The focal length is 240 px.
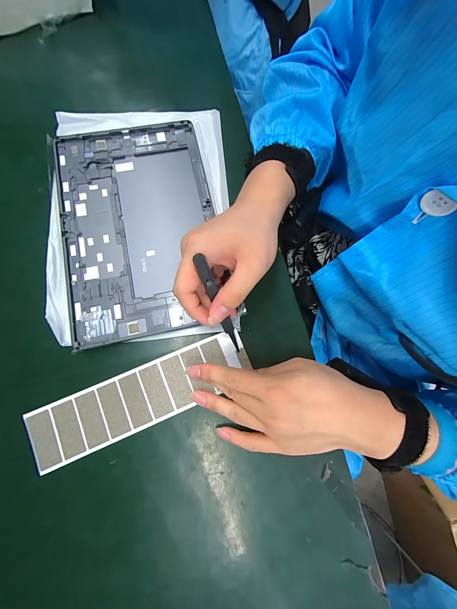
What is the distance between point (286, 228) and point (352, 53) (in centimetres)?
16.6

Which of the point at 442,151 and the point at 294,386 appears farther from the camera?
the point at 294,386

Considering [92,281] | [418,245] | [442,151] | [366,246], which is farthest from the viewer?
[92,281]

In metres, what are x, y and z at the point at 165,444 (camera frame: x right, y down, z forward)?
(-0.061, 0.135, 0.228)

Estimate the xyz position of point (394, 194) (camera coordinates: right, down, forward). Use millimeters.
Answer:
(122, -81, 174)

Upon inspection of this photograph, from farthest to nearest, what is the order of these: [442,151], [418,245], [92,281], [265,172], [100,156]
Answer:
1. [100,156]
2. [92,281]
3. [265,172]
4. [418,245]
5. [442,151]

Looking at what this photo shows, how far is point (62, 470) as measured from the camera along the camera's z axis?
0.715 ft

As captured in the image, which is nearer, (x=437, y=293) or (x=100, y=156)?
(x=437, y=293)

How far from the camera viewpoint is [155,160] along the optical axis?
293 millimetres

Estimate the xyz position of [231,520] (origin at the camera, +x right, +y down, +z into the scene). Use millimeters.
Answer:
(3, 195, 214)

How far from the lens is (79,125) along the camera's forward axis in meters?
0.295

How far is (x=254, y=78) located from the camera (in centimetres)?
56.9

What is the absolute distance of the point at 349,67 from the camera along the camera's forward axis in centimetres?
23.4

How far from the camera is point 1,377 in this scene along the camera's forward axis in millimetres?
233

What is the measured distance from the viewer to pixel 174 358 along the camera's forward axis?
24.2 centimetres

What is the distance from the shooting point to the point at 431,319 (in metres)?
0.182

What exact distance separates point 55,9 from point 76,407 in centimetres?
51.6

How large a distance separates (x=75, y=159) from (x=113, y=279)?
15.9 cm

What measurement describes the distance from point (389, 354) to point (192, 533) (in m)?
0.277

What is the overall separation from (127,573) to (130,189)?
377 millimetres

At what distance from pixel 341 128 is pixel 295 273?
18.4cm

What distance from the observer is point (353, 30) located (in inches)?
8.39

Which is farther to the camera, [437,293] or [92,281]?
[92,281]
